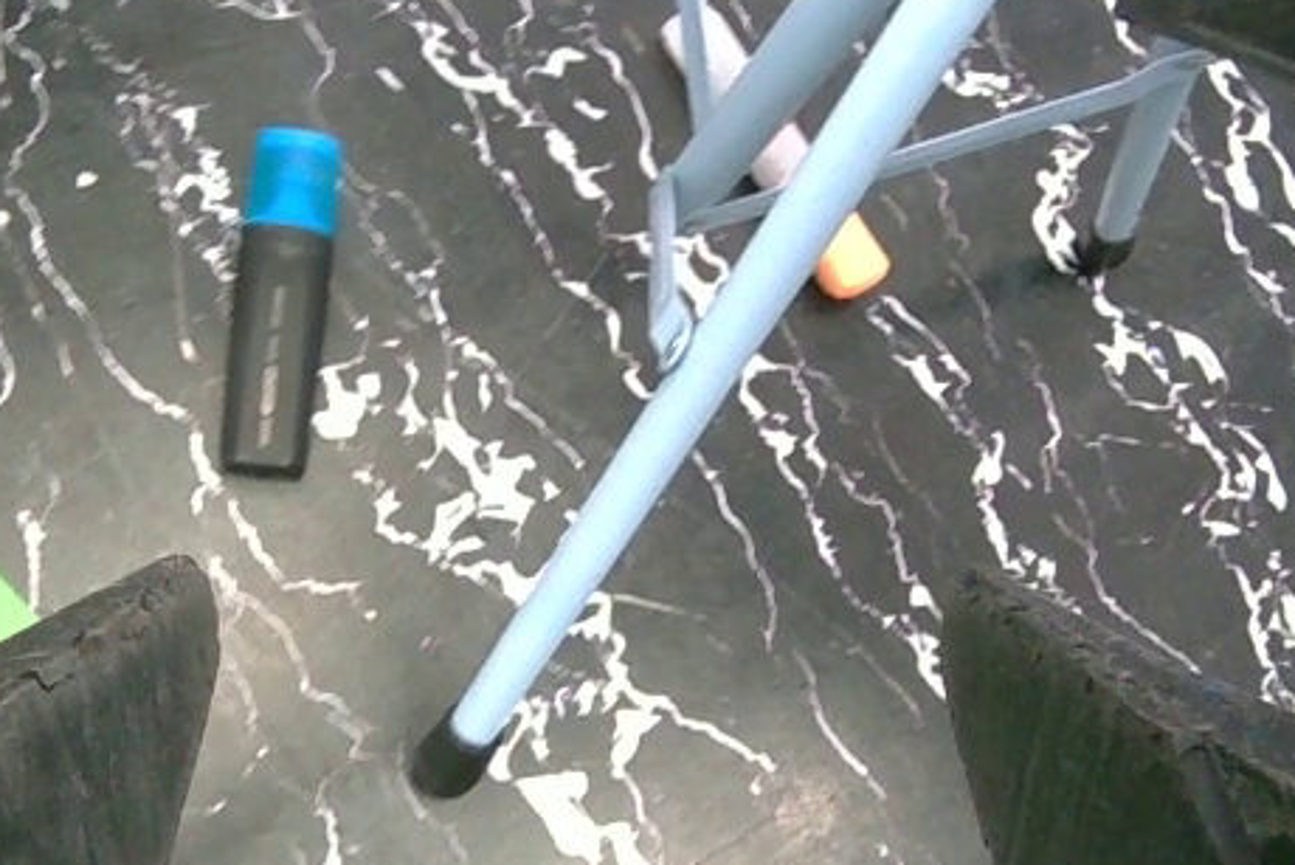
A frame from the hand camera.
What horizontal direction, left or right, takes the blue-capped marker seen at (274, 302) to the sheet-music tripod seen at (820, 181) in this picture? right
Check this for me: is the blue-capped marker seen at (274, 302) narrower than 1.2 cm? no
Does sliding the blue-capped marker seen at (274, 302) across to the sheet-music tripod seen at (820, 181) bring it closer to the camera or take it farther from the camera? closer
